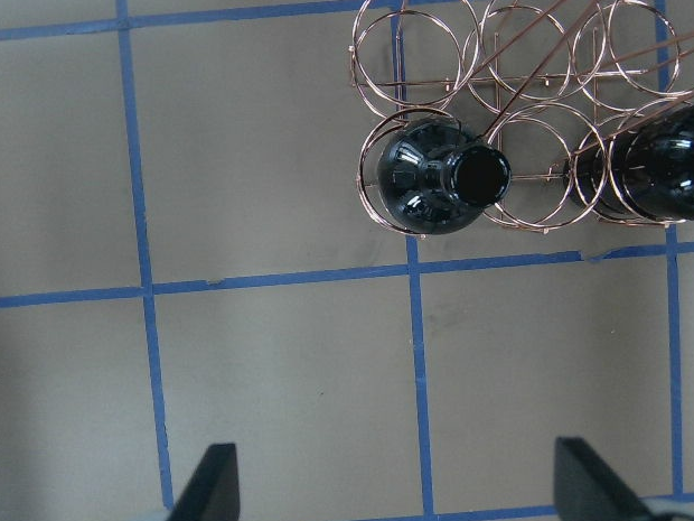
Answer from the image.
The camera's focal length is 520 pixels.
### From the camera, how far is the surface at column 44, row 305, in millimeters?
480 millimetres.

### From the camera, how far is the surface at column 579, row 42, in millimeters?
459 millimetres.

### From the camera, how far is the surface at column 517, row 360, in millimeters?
480 millimetres.

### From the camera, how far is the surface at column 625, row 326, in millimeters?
477 millimetres.

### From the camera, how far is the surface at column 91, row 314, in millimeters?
481 millimetres.

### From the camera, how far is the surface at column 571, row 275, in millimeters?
474 millimetres.

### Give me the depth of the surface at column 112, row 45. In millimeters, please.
Maybe 463 millimetres.

